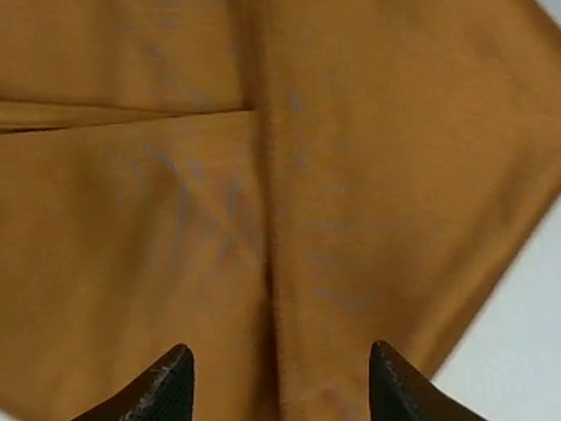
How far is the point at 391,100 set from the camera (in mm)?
241

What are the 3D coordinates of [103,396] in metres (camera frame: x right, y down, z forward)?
(-0.058, 0.061, 0.207)

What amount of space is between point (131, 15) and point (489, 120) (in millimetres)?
135

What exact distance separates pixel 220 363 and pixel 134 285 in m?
0.040

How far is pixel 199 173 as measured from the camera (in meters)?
0.219

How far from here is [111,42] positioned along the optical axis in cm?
21.0

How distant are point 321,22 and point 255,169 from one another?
0.057 metres

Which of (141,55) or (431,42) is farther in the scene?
(431,42)

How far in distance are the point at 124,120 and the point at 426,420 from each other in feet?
0.487

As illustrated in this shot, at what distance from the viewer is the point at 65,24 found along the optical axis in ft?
0.673

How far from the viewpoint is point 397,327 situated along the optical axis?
9.34 inches

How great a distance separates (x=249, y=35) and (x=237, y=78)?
15mm

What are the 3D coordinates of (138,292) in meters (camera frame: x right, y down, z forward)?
(-0.047, 0.027, 0.212)

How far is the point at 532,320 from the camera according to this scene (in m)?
0.269

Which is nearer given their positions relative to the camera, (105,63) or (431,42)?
(105,63)

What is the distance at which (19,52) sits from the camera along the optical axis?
7.91 inches

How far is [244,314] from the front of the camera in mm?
223

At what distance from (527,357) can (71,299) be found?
0.611 feet

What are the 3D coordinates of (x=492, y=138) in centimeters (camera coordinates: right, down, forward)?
(8.1, -2.7, 25.0)

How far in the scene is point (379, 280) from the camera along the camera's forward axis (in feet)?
0.776
